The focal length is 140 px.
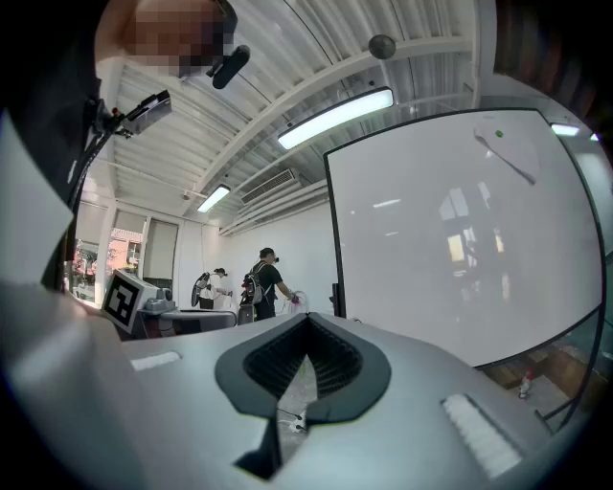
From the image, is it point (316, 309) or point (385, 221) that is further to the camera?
point (316, 309)

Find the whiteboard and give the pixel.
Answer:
(450, 240)

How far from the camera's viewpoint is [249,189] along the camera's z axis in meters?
2.64

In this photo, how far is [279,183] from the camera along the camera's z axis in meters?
2.24

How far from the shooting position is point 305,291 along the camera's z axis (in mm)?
2499

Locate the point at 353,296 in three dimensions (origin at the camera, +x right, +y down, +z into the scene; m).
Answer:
(0.148, 0.176, 0.444)

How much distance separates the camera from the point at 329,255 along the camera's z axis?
2.37m

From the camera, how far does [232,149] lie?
154.1 centimetres

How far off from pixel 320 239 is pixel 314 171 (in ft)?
3.81

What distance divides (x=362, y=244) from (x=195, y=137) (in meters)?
2.37

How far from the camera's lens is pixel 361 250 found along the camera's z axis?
45.7cm

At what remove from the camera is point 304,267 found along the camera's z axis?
2598 mm

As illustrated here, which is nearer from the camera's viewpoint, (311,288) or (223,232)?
(311,288)

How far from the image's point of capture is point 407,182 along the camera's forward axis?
0.40 meters

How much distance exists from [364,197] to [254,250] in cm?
334.8

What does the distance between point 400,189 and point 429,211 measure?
0.384 feet

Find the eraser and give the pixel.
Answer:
(504, 144)

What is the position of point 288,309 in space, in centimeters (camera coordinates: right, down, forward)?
(-34.2, 117.5, 237.3)
